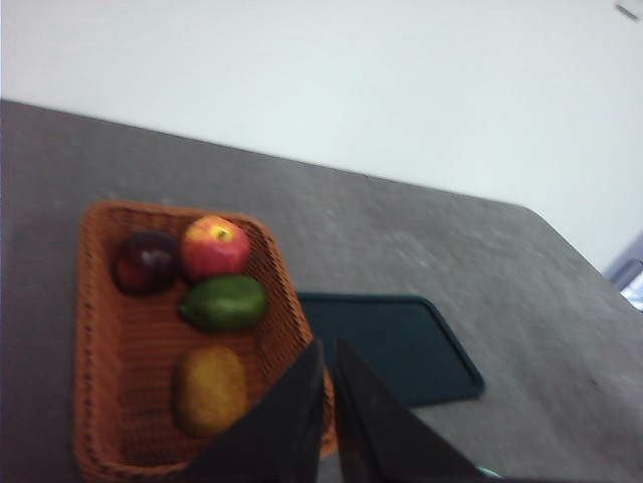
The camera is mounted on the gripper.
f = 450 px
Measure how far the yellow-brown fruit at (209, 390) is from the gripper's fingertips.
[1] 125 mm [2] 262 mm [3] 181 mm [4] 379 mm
2
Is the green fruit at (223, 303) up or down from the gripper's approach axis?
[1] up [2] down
2
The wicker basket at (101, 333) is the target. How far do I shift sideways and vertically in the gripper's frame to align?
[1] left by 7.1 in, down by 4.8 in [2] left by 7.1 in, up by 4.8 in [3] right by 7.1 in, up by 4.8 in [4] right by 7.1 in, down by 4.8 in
1
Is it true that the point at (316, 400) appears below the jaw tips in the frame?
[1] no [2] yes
2
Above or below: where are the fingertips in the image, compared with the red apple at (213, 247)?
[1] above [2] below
2
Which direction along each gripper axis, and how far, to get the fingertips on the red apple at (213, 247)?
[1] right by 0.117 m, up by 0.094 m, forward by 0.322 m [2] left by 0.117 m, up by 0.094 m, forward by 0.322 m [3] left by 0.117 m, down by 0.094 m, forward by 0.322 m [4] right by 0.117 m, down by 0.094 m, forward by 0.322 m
3
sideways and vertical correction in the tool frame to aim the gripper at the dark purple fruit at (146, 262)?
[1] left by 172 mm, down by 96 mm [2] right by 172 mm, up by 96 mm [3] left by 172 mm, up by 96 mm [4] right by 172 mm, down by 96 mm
1
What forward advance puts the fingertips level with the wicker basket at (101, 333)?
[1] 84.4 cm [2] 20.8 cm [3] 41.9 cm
2
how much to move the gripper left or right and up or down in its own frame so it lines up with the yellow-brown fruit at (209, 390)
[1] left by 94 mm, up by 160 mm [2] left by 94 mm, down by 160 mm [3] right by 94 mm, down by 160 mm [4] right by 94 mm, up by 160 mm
2
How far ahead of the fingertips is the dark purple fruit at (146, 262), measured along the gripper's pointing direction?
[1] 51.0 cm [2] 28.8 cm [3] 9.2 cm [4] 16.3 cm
2
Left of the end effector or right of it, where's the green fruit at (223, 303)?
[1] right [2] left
2
